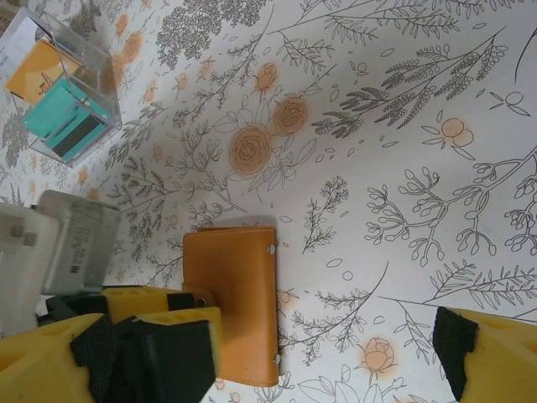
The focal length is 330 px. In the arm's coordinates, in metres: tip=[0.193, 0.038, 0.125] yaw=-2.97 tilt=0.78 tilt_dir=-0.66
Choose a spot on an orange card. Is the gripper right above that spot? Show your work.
Orange card: at (33, 70)
Where the gripper would land: (384, 279)
Error right in the picture ~ -0.326 m
Error up in the picture ~ 0.201 m
Picture right, in the arm's axes = (cos(yaw), sin(yaw)) = (cos(-2.97), sin(-2.97)) = (-0.985, -0.171)
Picture up, in the arm's axes = (-sin(yaw), cos(yaw)) = (0.171, -0.985)
Move = error right * picture right + error up * picture up = -0.326 * (-0.985, -0.171) + 0.201 * (0.171, -0.985) = (0.355, -0.142) m
Goal = tip + move = (0.193, 0.038) + (0.355, -0.142) = (0.548, -0.104) m
Distance to move = sqrt(0.355**2 + (-0.142)**2) = 0.382 m
Lined up (within 0.02 m)? 0.382 >= 0.02, so no
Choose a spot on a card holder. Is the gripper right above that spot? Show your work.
Card holder: at (238, 318)
Where the gripper would land: (384, 279)
Error right in the picture ~ -0.095 m
Error up in the picture ~ -0.029 m
Picture right, in the arm's axes = (cos(yaw), sin(yaw)) = (cos(-2.97), sin(-2.97)) = (-0.985, -0.171)
Picture up, in the arm's axes = (-sin(yaw), cos(yaw)) = (0.171, -0.985)
Move = error right * picture right + error up * picture up = -0.095 * (-0.985, -0.171) + (-0.029) * (0.171, -0.985) = (0.089, 0.045) m
Goal = tip + move = (0.193, 0.038) + (0.089, 0.045) = (0.282, 0.083) m
Distance to move = sqrt(0.089**2 + 0.045**2) = 0.100 m
Lined up (within 0.02 m)? 0.100 >= 0.02, so no
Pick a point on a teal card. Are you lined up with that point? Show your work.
Teal card: at (63, 122)
Where the gripper would land: (384, 279)
Error right in the picture ~ -0.312 m
Error up in the picture ~ 0.150 m
Picture right, in the arm's axes = (cos(yaw), sin(yaw)) = (cos(-2.97), sin(-2.97)) = (-0.985, -0.171)
Picture up, in the arm's axes = (-sin(yaw), cos(yaw)) = (0.171, -0.985)
Move = error right * picture right + error up * picture up = -0.312 * (-0.985, -0.171) + 0.150 * (0.171, -0.985) = (0.333, -0.094) m
Goal = tip + move = (0.193, 0.038) + (0.333, -0.094) = (0.526, -0.056) m
Distance to move = sqrt(0.333**2 + (-0.094)**2) = 0.346 m
Lined up (within 0.02 m)? 0.346 >= 0.02, so no
